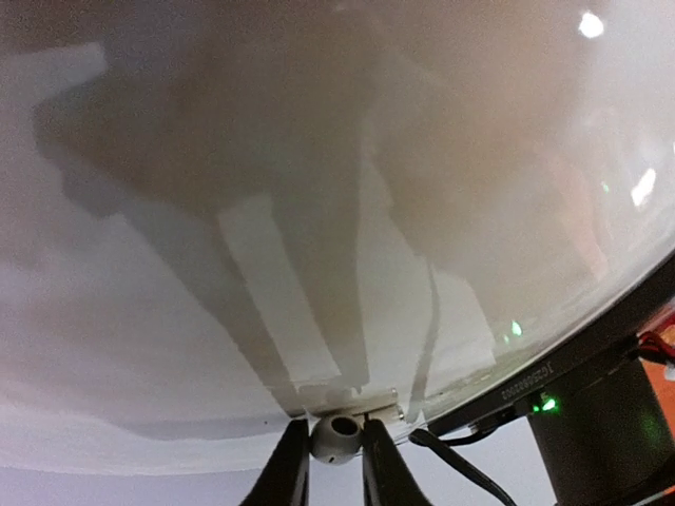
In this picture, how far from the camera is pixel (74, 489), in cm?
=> 19.2 centimeters
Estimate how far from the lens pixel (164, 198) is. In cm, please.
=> 2.3 centimeters
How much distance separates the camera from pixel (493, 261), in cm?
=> 4.3 centimeters
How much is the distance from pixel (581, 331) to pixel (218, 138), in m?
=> 0.134 meters
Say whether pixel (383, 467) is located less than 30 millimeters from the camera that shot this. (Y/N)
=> N
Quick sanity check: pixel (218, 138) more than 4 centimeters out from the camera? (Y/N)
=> N
